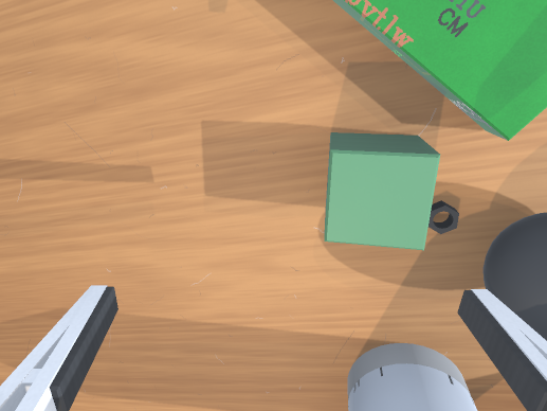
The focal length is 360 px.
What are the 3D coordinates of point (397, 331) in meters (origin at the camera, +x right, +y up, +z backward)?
(0.068, -0.069, -0.208)

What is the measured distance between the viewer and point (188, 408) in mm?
258

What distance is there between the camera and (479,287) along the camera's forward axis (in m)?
0.191

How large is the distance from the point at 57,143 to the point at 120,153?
39 millimetres

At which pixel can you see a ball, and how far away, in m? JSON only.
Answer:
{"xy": [546, 277], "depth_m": 0.135}

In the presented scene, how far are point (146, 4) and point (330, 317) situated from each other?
0.190 m

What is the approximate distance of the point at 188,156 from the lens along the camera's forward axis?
188mm

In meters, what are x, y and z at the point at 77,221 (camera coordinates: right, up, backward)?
(-0.121, -0.010, -0.215)

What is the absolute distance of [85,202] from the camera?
209mm

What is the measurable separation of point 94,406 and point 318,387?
175mm

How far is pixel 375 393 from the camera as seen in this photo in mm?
189

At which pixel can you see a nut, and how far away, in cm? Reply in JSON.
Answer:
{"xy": [445, 224], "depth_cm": 17.8}

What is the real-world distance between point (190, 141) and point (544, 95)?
5.91 inches

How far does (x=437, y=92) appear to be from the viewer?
160 mm

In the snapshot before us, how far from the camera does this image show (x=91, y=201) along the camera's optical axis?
20.8 centimetres

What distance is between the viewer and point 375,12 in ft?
0.431

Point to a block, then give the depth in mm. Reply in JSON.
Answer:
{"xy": [380, 190], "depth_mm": 140}
